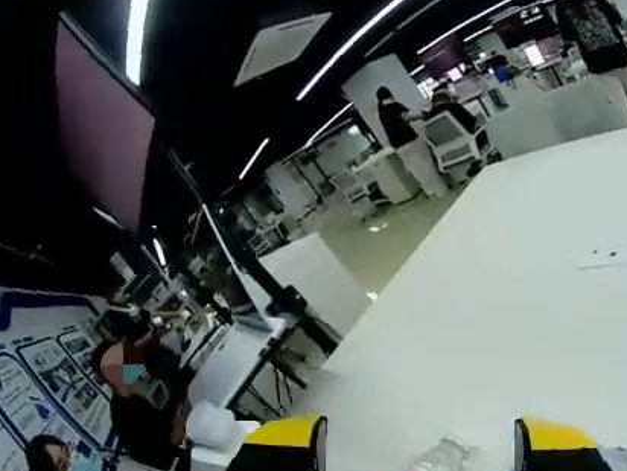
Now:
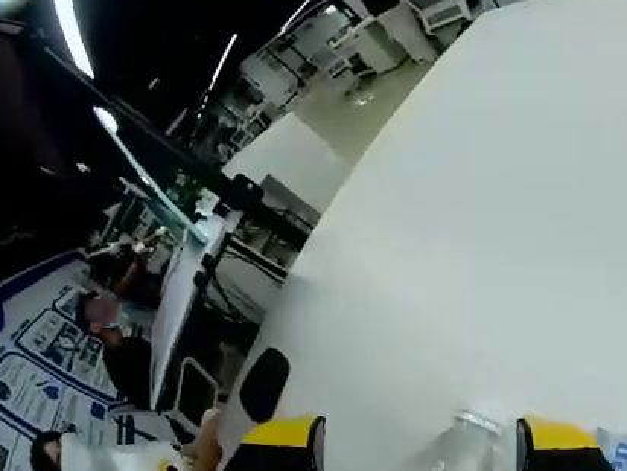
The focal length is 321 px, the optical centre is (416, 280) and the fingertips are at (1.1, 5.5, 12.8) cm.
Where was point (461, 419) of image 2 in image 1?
[446, 440]
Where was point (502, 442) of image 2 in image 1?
[470, 457]
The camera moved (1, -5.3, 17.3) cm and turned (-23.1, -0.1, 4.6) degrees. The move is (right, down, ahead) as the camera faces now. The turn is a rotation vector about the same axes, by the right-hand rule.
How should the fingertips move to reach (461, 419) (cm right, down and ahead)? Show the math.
Same point in image 1: (446, 440)
Lens distortion: too large to triangulate
Depth ≈ 20.4 cm
Right of the camera ≈ 3.1 cm
Down from the camera ≈ 9.5 cm
Offset = (right, down, depth) - fingertips = (3.1, 9.5, 20.4) - (1.1, 5.5, 12.8) = (2.0, 4.0, 7.6) cm
Would closing now pinch that exact spot? no
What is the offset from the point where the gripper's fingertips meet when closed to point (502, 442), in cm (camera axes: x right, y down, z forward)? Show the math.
Same point in image 1: (470, 457)
Lens distortion: too large to triangulate
Depth ≈ 18.7 cm
Right of the camera ≈ 5.7 cm
Down from the camera ≈ 10.7 cm
Offset = (right, down, depth) - fingertips = (5.7, 10.7, 18.7) - (1.1, 5.5, 12.8) = (4.6, 5.2, 5.9) cm
Would closing now pinch that exact spot? no
